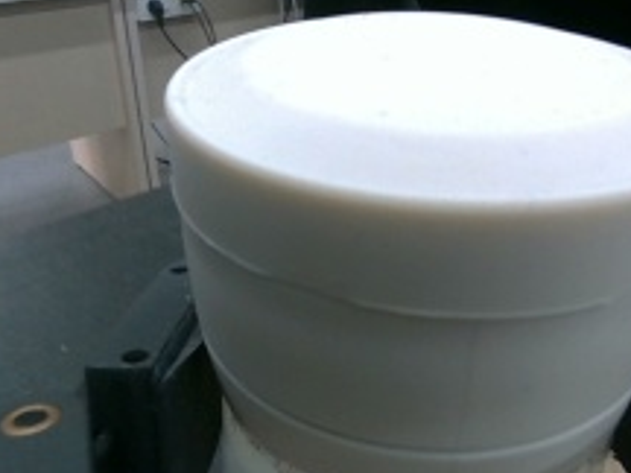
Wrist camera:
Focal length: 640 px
**Question:** From the spot at pixel (328, 208), how far is the jar located at (436, 293)? Round it.
**Answer:** Approx. 0.01 metres

**Question:** What depth would a depth sensor at the camera report for the jar located at (436, 293)? Round it.
**Answer:** Approx. 0.05 metres

**Question:** When you look at this photo, can you tell me which of the two, the spot at pixel (86, 153) or the spot at pixel (246, 21), is positioned farther away from the camera that took it?
**Answer:** The spot at pixel (86, 153)

**Question:** Does the camera see the spot at pixel (337, 255) from a shorter distance than the spot at pixel (167, 322)? Yes or no?
**Answer:** Yes

**Question:** does the spot at pixel (71, 162) exceed 1 metre in distance from the camera
Yes or no?
**Answer:** Yes

**Question:** How far does the camera sit from the spot at pixel (255, 147)? Round it.
**Answer:** Approx. 0.05 metres

**Question:** Estimate the camera's range to the spot at pixel (328, 208). Round it.
**Answer:** Approx. 0.05 metres

